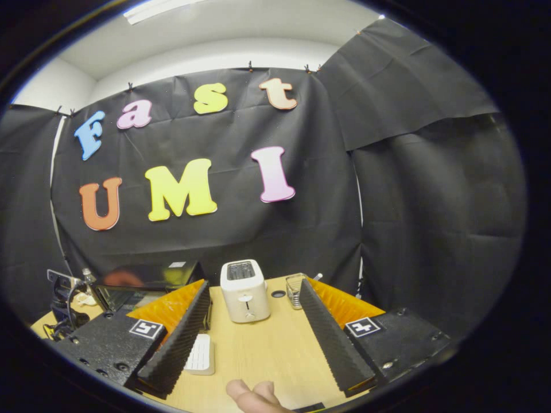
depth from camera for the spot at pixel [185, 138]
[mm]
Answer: 818 mm
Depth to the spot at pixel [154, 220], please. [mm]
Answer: 758 mm
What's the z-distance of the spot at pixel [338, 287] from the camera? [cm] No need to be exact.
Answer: 97 cm
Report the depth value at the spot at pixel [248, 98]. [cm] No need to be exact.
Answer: 89 cm
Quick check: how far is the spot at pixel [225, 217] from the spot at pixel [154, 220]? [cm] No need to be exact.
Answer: 37 cm
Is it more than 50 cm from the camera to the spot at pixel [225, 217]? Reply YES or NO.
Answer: YES
